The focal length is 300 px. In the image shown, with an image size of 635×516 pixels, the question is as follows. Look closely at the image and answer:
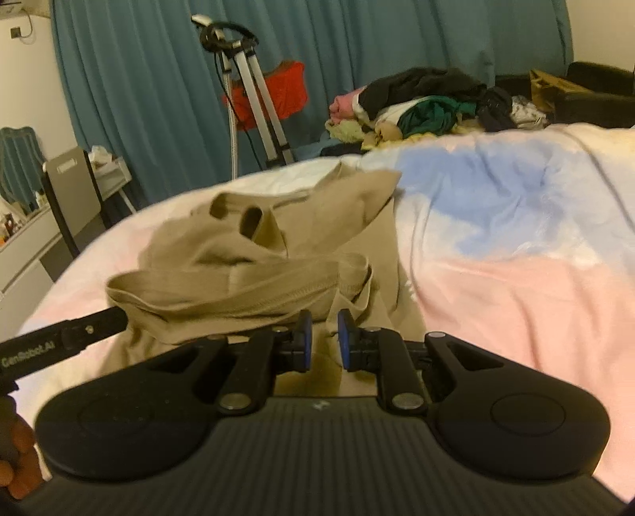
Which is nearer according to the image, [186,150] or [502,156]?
[502,156]

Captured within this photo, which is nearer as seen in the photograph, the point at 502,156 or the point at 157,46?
the point at 502,156

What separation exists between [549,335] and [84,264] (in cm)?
62.9

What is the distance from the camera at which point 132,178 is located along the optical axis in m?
1.40

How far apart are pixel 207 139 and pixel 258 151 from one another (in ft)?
1.12

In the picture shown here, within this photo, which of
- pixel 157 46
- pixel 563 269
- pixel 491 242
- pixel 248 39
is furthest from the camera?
pixel 157 46

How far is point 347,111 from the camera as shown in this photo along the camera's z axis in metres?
1.07

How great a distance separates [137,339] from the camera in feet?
0.59

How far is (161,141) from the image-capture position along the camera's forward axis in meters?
1.32

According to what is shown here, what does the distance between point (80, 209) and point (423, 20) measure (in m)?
1.71

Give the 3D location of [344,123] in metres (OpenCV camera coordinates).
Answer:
(0.086, -0.505, 1.085)

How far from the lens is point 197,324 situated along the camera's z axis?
0.559ft

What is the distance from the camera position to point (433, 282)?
0.629ft

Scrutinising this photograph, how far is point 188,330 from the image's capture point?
0.17m

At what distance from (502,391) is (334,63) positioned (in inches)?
55.29

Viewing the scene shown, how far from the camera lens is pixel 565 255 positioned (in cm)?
16.7

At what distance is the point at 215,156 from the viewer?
137.8 cm

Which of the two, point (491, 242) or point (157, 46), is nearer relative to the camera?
point (491, 242)

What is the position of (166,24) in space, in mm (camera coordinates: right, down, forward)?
(-787, -1143, 995)

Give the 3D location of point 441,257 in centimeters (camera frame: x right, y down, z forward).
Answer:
(8.8, 0.5, 20.8)

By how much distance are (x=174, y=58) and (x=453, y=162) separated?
146.3cm

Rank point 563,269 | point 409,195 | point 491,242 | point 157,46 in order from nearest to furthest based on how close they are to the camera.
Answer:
1. point 563,269
2. point 491,242
3. point 409,195
4. point 157,46

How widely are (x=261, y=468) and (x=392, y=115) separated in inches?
40.84
